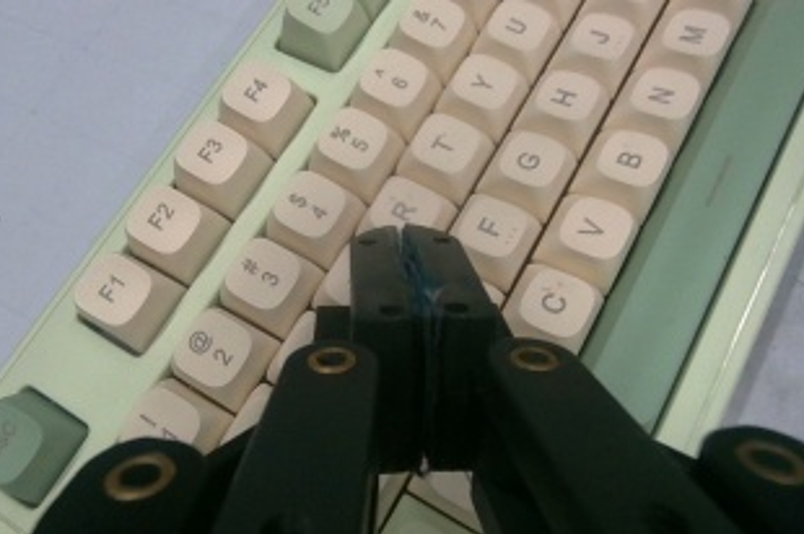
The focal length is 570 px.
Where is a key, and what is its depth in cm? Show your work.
Location: (125, 294)
Opposite edges: (87, 272), (162, 323)
Span in pixels = sqrt((162 - 87)**2 + (323 - 272)**2) = 91 px
Real span ~ 1.9 cm
Depth = focal length * real span / span in pixels = 570 * 1.9 / 91 = 11.9 cm
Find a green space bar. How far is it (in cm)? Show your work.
Location: (660, 301)
Opposite edges: (670, 182), (745, 216)
Span in pixels = sqrt((745 - 670)**2 + (216 - 182)**2) = 82 px
Real span ~ 1.6 cm
Depth = focal length * real span / span in pixels = 570 * 1.6 / 82 = 11.1 cm
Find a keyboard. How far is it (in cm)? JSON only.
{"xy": [603, 136], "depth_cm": 12.8}
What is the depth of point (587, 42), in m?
0.133
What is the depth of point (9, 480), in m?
0.111
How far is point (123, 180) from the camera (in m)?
0.180
